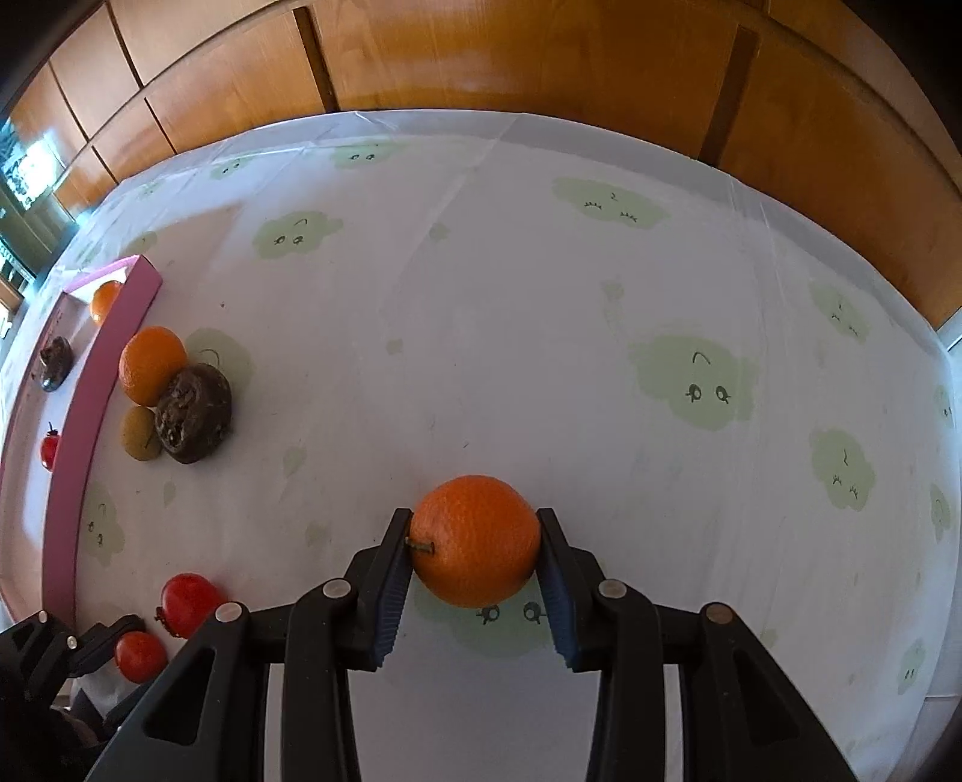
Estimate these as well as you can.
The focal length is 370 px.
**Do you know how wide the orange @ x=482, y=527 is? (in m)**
0.037

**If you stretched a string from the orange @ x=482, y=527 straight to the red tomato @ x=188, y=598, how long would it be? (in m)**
0.115

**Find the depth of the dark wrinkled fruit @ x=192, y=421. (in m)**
0.123

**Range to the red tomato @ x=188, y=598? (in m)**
0.095

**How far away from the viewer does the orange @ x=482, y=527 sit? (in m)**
0.095

